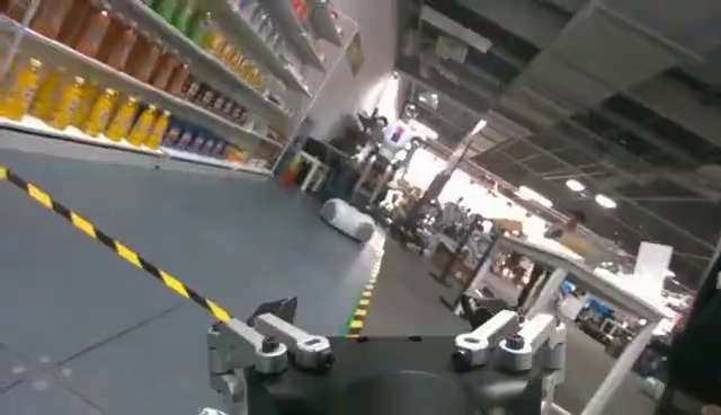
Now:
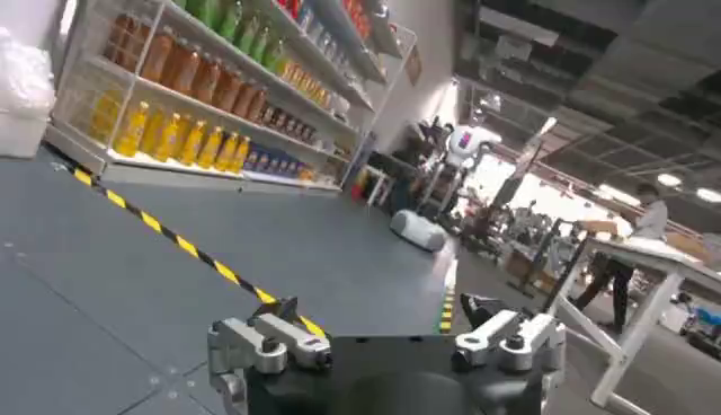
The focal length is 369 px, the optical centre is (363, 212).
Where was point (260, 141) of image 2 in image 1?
[183, 117]
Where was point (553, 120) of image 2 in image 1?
[483, 122]
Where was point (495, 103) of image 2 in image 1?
[432, 100]
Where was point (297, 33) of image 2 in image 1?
[228, 6]
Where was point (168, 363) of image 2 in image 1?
[38, 352]
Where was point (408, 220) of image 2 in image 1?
[338, 209]
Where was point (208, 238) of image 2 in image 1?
[111, 217]
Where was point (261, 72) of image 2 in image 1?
[186, 43]
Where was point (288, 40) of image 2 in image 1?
[218, 13]
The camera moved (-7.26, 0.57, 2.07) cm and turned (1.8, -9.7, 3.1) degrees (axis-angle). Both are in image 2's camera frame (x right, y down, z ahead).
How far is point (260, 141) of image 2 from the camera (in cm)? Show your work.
Same point in image 1: (183, 117)
Lens distortion: small
Without the rotation = (183, 117) rotated by (-1.8, 9.7, -3.1) degrees = (252, 142)
Parallax in x = 252 - 260 = -8 px, too small to triangulate
Depth: about 252.4 cm
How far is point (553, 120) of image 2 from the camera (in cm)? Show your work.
Same point in image 1: (483, 122)
Lens distortion: small
Without the rotation = (483, 122) rotated by (-1.8, 9.7, -3.1) degrees = (550, 120)
Parallax in x = 550 - 553 = -3 px, too small to triangulate
Depth: about 693.7 cm
